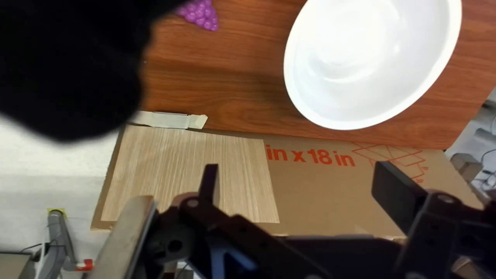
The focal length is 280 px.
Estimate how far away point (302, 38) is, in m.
0.352
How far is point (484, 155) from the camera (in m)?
1.581
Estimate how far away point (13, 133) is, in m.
1.146
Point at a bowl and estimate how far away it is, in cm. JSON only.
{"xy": [371, 47], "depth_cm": 38.6}
